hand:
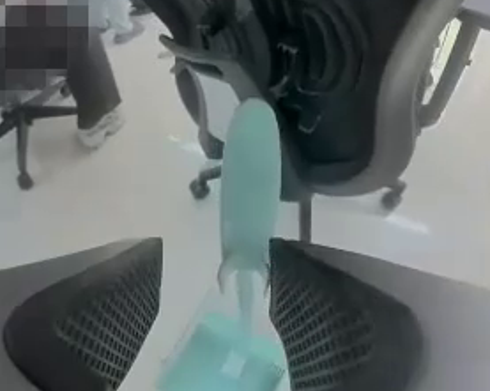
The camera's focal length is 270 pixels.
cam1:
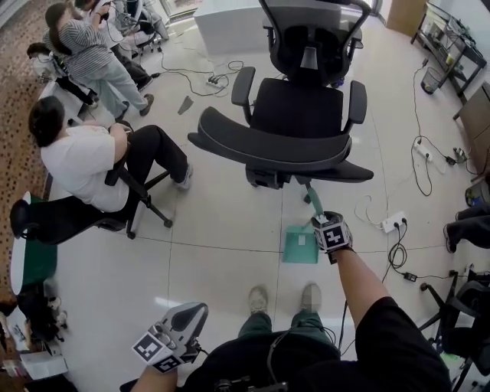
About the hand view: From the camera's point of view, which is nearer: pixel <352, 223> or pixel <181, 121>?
Pixel <352, 223>
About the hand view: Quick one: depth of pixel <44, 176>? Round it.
1.4 metres
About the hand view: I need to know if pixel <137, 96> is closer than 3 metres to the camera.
Yep
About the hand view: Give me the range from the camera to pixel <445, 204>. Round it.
1.4 metres
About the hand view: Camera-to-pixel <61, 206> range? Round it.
1.3 metres
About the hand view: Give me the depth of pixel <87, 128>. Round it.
1.4 metres
